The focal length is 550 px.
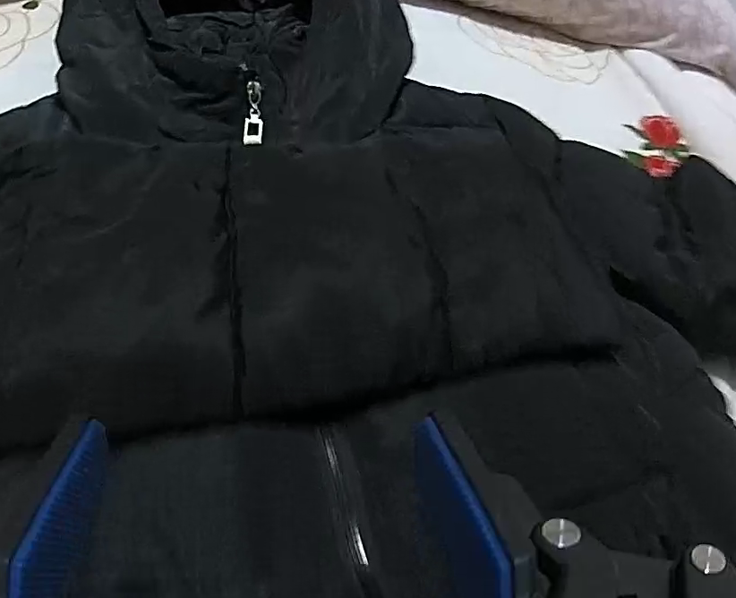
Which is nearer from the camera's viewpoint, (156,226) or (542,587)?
(542,587)

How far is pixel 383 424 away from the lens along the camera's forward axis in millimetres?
221

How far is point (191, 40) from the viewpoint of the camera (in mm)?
377

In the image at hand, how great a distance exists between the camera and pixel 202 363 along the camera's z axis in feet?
0.65

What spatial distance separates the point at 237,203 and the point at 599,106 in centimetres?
40.1

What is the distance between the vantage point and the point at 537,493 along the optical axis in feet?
0.70

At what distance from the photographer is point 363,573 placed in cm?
18.3

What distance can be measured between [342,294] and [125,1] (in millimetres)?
247

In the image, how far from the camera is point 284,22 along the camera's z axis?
385mm

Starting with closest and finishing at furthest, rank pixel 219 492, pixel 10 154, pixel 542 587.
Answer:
pixel 542 587, pixel 219 492, pixel 10 154

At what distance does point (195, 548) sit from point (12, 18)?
1.581ft

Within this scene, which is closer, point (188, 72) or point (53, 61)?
point (188, 72)

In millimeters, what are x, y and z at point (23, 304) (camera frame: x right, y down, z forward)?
(-133, 3, 185)

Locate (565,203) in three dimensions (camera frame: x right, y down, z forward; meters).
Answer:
(0.128, -0.058, 0.332)

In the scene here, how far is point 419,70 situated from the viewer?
1.464 feet

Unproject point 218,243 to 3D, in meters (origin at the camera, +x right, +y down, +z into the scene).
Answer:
(-0.063, -0.024, 0.224)

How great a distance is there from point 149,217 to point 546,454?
0.660 ft

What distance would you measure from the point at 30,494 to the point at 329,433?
0.14 m

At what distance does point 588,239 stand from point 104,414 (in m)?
0.28

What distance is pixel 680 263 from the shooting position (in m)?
0.31

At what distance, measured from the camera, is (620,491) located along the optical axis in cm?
22.3

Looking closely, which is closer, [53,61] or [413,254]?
[413,254]

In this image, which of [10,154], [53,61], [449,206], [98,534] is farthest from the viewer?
[53,61]
